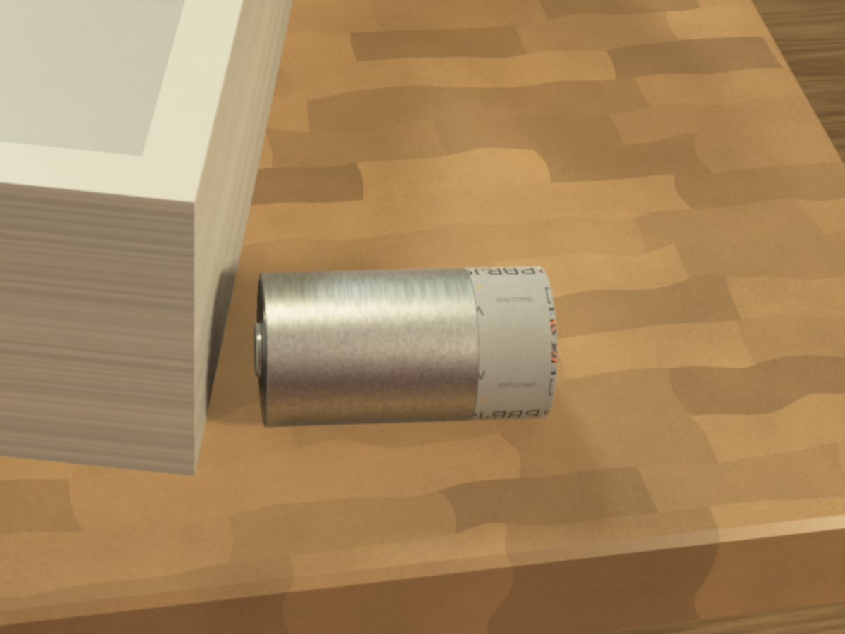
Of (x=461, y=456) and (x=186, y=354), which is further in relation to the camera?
(x=461, y=456)

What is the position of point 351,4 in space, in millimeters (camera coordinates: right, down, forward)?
(-20, -86, 547)

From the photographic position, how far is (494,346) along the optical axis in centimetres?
41.2

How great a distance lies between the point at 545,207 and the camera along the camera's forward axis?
0.490 meters

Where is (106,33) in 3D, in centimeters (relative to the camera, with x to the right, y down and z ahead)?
(-8.3, -7.5, 52.3)

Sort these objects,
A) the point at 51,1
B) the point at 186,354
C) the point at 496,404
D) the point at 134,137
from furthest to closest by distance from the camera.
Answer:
the point at 51,1 > the point at 134,137 > the point at 496,404 > the point at 186,354

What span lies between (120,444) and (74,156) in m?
0.069

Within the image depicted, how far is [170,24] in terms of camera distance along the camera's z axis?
0.529 m

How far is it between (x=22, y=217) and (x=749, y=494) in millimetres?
165

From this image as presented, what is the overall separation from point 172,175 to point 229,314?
0.284 ft

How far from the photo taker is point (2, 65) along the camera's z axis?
1.672 ft

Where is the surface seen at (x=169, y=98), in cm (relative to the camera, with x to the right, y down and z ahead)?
(-4.9, -4.3, 38.8)

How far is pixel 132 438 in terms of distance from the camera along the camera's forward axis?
0.410 metres

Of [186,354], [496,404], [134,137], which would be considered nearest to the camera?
[186,354]

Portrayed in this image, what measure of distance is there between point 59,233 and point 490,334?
3.67 inches

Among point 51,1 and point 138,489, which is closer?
point 138,489

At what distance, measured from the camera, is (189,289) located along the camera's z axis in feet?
1.248

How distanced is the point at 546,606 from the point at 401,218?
110 millimetres

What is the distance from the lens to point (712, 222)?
0.491 meters

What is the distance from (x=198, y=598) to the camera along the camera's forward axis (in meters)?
0.395

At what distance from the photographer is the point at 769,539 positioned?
16.55 inches

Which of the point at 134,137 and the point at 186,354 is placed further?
the point at 134,137

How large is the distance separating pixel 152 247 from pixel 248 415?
2.67 inches
